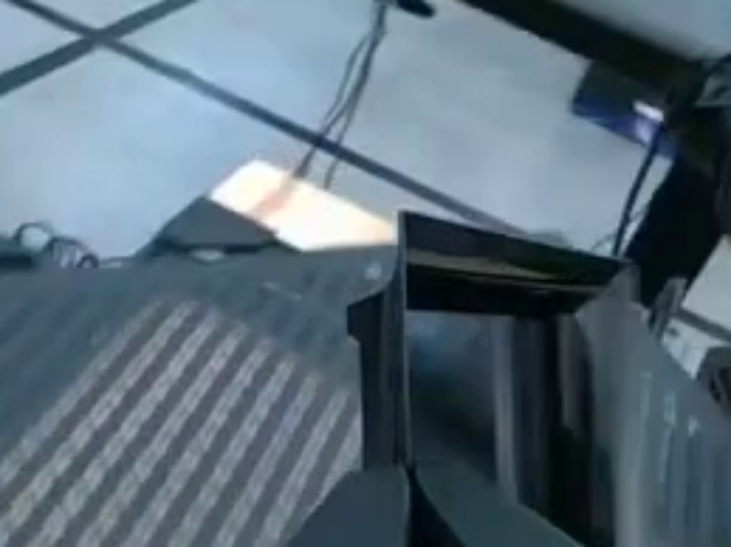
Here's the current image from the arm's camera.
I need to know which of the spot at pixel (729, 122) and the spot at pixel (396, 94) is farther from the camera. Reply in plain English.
Out of the spot at pixel (729, 122) and the spot at pixel (396, 94), the one further from the camera is the spot at pixel (396, 94).
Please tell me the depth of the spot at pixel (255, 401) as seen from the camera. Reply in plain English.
The depth of the spot at pixel (255, 401) is 306 mm.
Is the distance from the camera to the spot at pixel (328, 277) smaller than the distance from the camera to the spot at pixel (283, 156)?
yep
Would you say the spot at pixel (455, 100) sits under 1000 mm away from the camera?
nope
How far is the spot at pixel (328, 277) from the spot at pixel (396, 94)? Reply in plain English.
The 3D distance between the spot at pixel (328, 277) and the spot at pixel (396, 94) comes to 2439 mm.
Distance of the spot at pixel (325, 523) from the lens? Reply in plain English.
The camera sees the spot at pixel (325, 523) at a depth of 83 mm.
